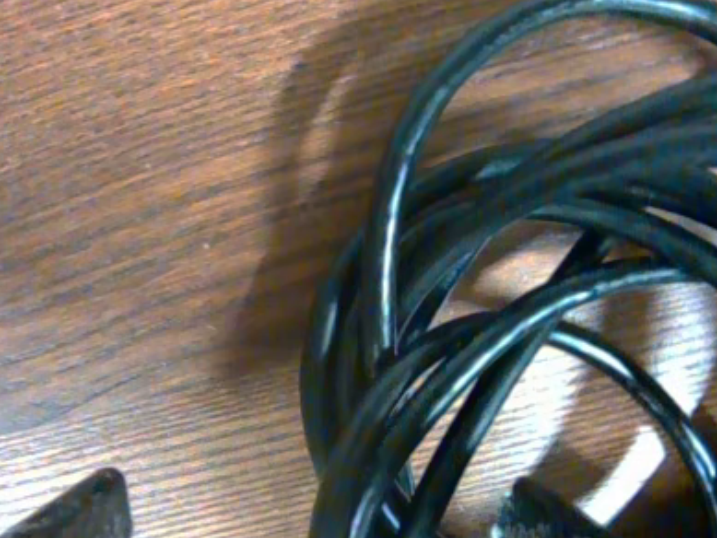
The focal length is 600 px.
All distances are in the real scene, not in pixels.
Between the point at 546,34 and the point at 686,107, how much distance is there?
0.130 ft

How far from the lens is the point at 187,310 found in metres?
0.12

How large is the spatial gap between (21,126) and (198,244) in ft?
0.13

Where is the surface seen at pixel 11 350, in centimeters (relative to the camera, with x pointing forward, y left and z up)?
(11.5, 7.0, -1.6)

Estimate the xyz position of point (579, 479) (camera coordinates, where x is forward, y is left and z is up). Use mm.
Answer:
(124, -46, -44)

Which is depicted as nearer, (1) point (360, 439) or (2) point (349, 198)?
(1) point (360, 439)

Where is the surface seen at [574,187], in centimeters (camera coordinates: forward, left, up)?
(8.4, -2.9, 1.1)

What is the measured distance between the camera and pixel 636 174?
3.15 inches

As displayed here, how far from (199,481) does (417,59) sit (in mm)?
94

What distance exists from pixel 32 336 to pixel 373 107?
0.08 m

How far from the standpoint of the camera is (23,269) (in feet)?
0.38

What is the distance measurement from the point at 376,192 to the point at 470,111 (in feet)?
0.11

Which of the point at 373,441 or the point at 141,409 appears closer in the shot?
the point at 373,441

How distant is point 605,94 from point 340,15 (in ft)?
0.17

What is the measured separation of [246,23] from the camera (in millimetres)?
114

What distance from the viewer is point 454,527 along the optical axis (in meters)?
0.12

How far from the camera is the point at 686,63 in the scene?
4.71 inches

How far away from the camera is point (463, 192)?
10.3cm

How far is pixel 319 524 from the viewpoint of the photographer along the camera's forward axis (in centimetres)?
9.0

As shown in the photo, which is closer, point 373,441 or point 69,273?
point 373,441

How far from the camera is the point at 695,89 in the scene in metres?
0.09
